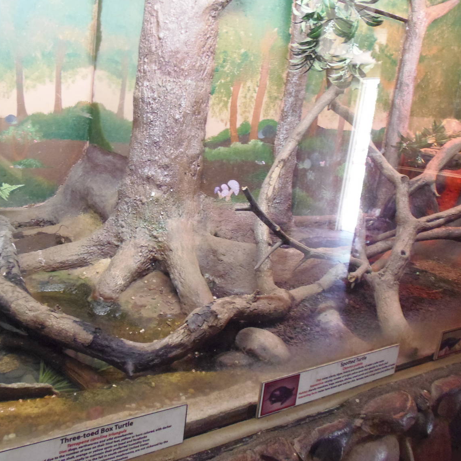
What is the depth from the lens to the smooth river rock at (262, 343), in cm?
115.0
